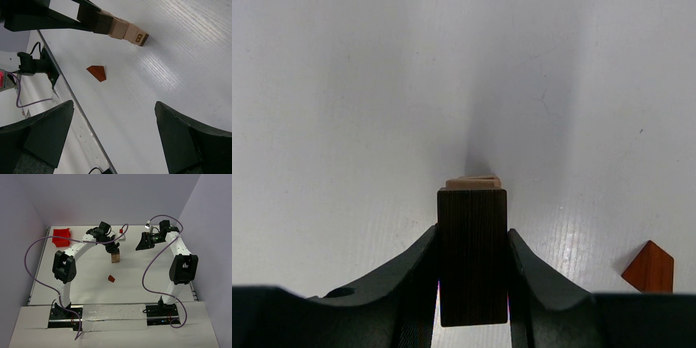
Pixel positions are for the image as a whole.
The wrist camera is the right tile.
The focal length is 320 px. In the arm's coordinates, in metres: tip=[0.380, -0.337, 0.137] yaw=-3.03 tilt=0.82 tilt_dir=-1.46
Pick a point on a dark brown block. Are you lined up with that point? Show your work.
Dark brown block: pixel (472, 255)
Going straight down, the gripper lands at: (474, 234)
Offset right in the image: about -0.001 m
Offset up in the image: about -0.006 m
Image right, in the arm's axes = (cos(yaw), sin(yaw)) = (cos(-3.03), sin(-3.03)) = (-0.994, -0.111)
Image up, in the arm's axes = (-sin(yaw), cos(yaw)) = (0.111, -0.994)
Move = offset right * image right + offset up * image up = -0.001 * (-0.994, -0.111) + (-0.006) * (0.111, -0.994) = (0.000, 0.006) m
Goal = tip + move = (0.380, -0.337) + (0.000, 0.006) = (0.380, -0.331) m
Distance to move = sqrt(0.000^2 + 0.006^2) = 0.006 m
Lined up (within 0.02 m)? 0.006 < 0.02, so yes
